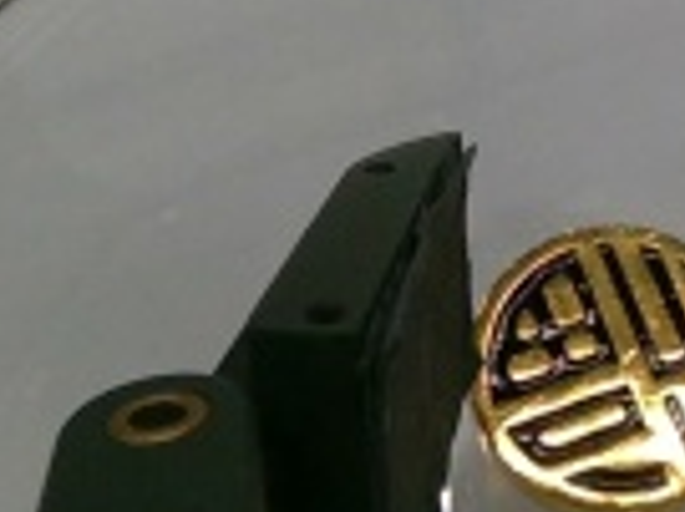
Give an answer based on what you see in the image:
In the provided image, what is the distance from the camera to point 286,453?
7.7 cm

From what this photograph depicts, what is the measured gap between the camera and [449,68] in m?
0.181

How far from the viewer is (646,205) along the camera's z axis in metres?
0.165

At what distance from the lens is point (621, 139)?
0.170 meters

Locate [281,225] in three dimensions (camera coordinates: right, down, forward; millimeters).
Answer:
(-8, -5, 174)

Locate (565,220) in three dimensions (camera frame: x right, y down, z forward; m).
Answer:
(0.034, -0.005, 0.166)

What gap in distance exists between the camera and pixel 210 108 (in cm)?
18.6

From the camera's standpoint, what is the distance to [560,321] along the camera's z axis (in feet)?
0.411

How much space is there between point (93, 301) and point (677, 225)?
3.40 inches

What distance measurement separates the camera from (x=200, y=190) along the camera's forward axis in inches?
7.07

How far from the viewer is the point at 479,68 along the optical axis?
0.591 ft

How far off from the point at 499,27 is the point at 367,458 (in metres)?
0.122

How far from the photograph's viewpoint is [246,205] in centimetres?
17.7

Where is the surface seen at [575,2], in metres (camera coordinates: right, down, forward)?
(0.039, -0.043, 0.183)
